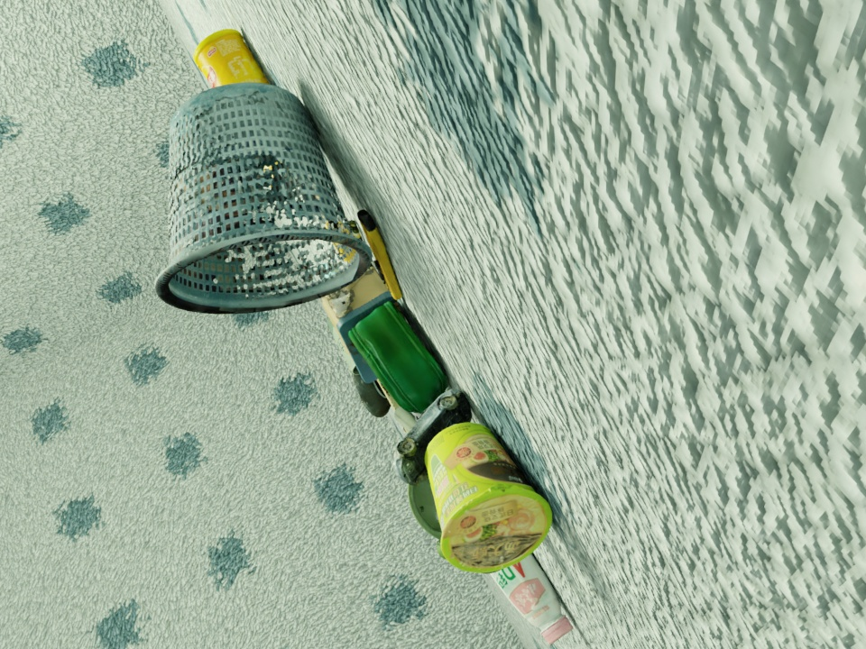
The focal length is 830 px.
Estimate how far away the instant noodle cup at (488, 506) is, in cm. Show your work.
Edge pixels: (478, 423), (478, 573)
True span ≈ 15.1 cm
Span in pixels = 573 − 423 = 150 px
Distance from the camera = focal length × true span ÷ span in pixels = 830 × 15.1 ÷ 150 = 83.6 cm
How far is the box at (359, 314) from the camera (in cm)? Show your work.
Edge pixels: (375, 268), (350, 369)
True span ≈ 13.8 cm
Span in pixels = √((375 − 350)² + (369 − 268)²) = 104 px
Distance from the camera = focal length × true span ÷ span in pixels = 830 × 13.8 ÷ 104 = 110.1 cm
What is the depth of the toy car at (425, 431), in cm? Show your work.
Edge pixels: (465, 394), (397, 472)
True span ≈ 11.4 cm
Span in pixels = √((465 − 397)² + (472 − 394)²) = 103 px
Distance from the camera = focal length × true span ÷ span in pixels = 830 × 11.4 ÷ 103 = 91.9 cm
